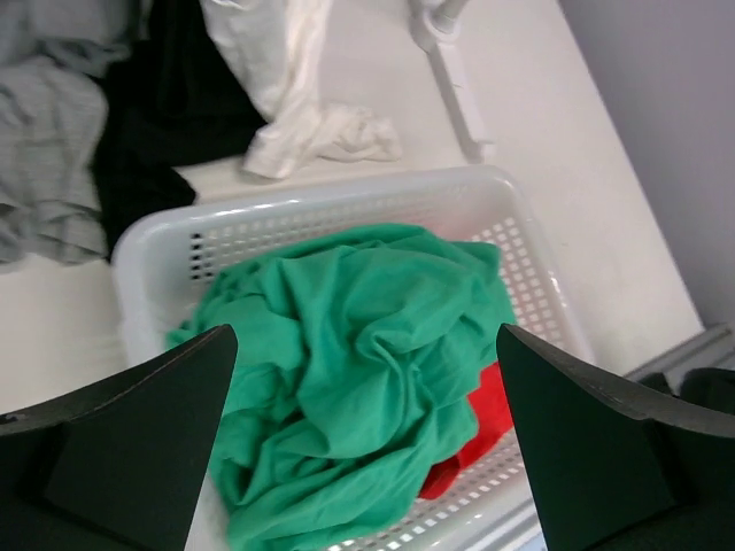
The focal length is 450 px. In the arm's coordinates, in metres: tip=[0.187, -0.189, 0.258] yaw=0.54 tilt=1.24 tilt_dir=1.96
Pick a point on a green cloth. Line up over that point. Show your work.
Green cloth: pixel (365, 326)
Spot straight below the gripper: (267, 382)
Gap right in the image ≈ 0.055 m
Gap up in the image ≈ 0.035 m
Image right, in the arm's axes = (cos(yaw), sin(yaw)) = (cos(0.54), sin(0.54)) = (0.858, 0.514)
Image up, in the arm's axes = (-sin(yaw), cos(yaw)) = (-0.514, 0.858)
Move = gap right × image right + gap up × image up = 0.055 × (0.858, 0.514) + 0.035 × (-0.514, 0.858) = (0.029, 0.058) m
Goal = tip + move = (0.187, -0.189) + (0.029, 0.058) = (0.216, -0.131) m
Distance to move = √(0.029² + 0.058²) = 0.065 m
Already lined up (within 0.02 m)? 0.065 ≥ 0.02, so no
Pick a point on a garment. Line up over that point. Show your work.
Garment: pixel (269, 43)
Spot straight below the gripper: (267, 382)
Gap right in the image ≈ -0.022 m
Gap up in the image ≈ 0.250 m
Image right, in the arm's axes = (cos(yaw), sin(yaw)) = (cos(0.54), sin(0.54)) = (0.858, 0.514)
Image up, in the arm's axes = (-sin(yaw), cos(yaw)) = (-0.514, 0.858)
Move = gap right × image right + gap up × image up = -0.022 × (0.858, 0.514) + 0.250 × (-0.514, 0.858) = (-0.147, 0.203) m
Goal = tip + move = (0.187, -0.189) + (-0.147, 0.203) = (0.040, 0.014) m
Distance to move = √((-0.147)² + 0.203²) = 0.251 m
Already lined up (within 0.02 m)? 0.251 ≥ 0.02, so no
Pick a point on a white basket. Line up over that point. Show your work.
White basket: pixel (175, 251)
Spot straight below the gripper: (267, 382)
Gap right in the image ≈ -0.067 m
Gap up in the image ≈ 0.085 m
Image right, in the arm's axes = (cos(yaw), sin(yaw)) = (cos(0.54), sin(0.54)) = (0.858, 0.514)
Image up, in the arm's axes = (-sin(yaw), cos(yaw)) = (-0.514, 0.858)
Move = gap right × image right + gap up × image up = -0.067 × (0.858, 0.514) + 0.085 × (-0.514, 0.858) = (-0.101, 0.038) m
Goal = tip + move = (0.187, -0.189) + (-0.101, 0.038) = (0.086, -0.151) m
Distance to move = √((-0.101)² + 0.038²) = 0.108 m
Already lined up (within 0.02 m)? 0.108 ≥ 0.02, so no
